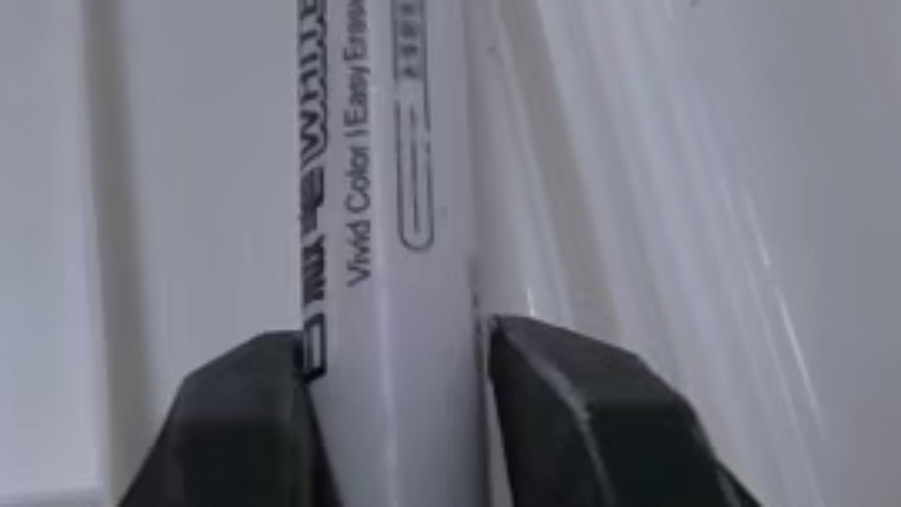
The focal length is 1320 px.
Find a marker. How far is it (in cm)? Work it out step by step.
Pixel: (382, 35)
Opposite edges: (300, 269), (470, 261)
Size in the image = √((470 − 300)² + (269 − 261)²) = 170 px
True size ≈ 1.3 cm
Distance = focal length × true size ÷ size in the image = 1320 × 1.3 ÷ 170 = 10.1 cm
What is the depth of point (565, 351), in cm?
8.9
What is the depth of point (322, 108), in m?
0.10
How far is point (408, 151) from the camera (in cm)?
9.9
